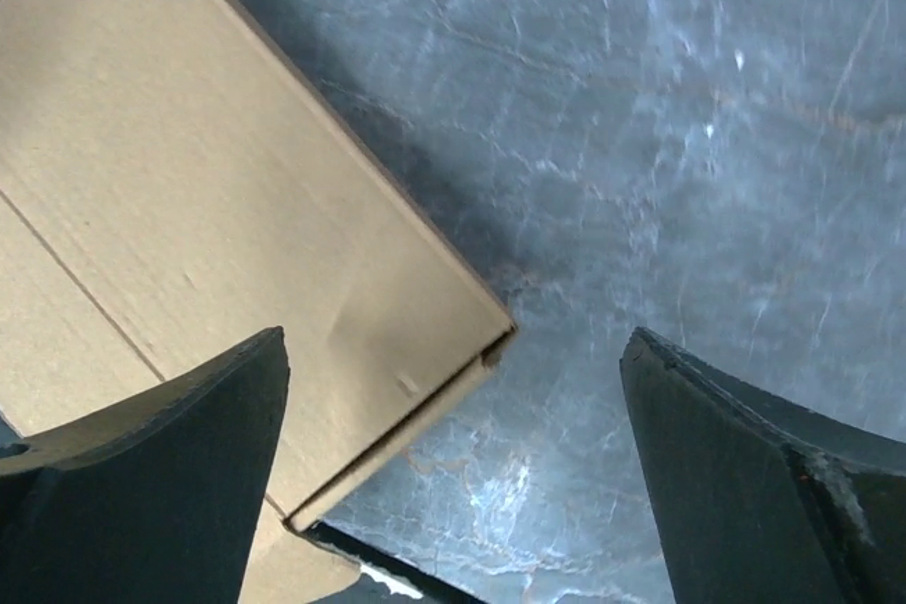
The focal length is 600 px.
(1) What's the left-right separation from the fingertips to the cardboard seen at (137,206) in cm? Just the number. Count right as positive.
Solution: -9.3
(2) How far is the cardboard seen at (137,206) in front of your fingers, counting only the gripper's forward direction in cm? Just the number.
Solution: 4.4
